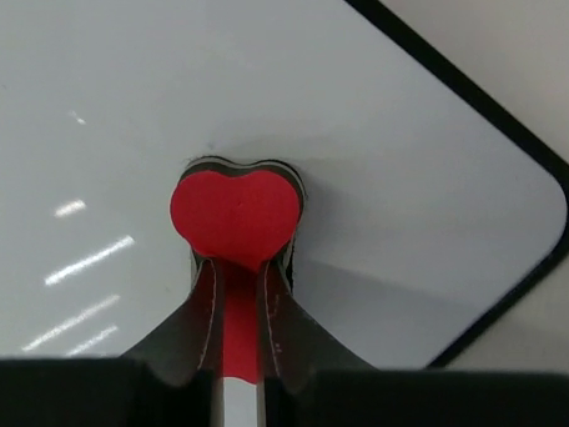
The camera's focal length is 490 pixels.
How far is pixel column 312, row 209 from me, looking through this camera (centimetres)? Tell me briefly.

In this image, the depth of pixel column 312, row 209 is roughly 17.0 cm.

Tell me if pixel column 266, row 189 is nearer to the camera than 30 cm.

Yep

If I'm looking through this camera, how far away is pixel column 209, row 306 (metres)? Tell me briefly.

The distance from the camera to pixel column 209, row 306 is 0.104 m.

